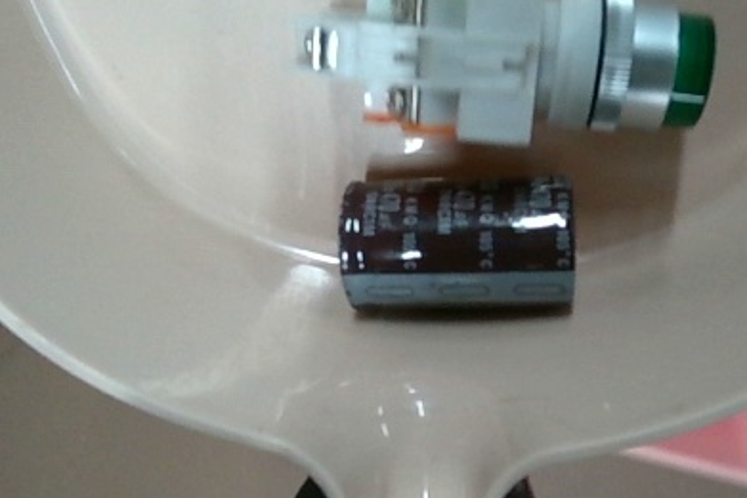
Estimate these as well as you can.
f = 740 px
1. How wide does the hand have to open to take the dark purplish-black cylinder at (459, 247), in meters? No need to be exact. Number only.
0.03
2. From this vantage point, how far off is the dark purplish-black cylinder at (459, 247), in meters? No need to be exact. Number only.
0.17
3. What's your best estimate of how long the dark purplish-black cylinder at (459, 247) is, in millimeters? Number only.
55
